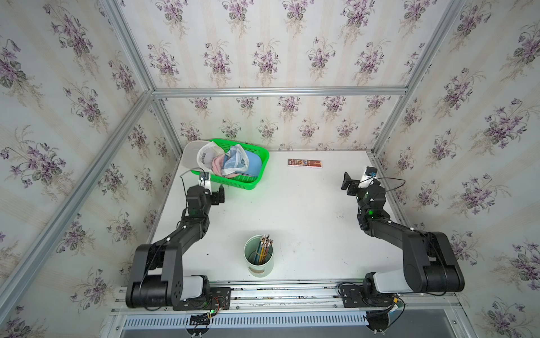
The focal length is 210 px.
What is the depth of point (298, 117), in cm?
111.0
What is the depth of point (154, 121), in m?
1.02
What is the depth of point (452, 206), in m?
0.79
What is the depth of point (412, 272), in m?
0.46
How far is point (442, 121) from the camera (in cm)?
82.8
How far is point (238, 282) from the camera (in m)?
0.80
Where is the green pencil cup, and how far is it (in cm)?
(260, 271), 73.1 cm
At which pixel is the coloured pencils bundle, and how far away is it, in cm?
(266, 243), 69.8 cm
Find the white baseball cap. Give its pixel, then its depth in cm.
(197, 155), 105.8 cm
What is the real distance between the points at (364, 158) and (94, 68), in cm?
128.5
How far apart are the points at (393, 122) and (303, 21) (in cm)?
69.1
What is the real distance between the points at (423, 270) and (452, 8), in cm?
90.1
